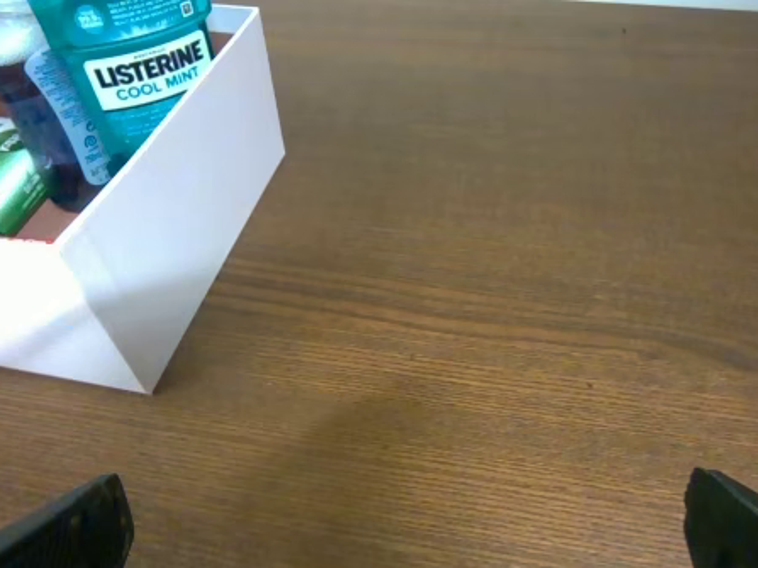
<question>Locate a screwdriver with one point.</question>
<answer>no screwdriver in this image</answer>
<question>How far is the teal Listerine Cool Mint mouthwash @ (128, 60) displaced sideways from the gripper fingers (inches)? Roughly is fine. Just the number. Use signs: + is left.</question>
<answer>+5</answer>
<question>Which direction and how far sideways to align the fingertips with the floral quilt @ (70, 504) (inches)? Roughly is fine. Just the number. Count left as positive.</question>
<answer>not found</answer>
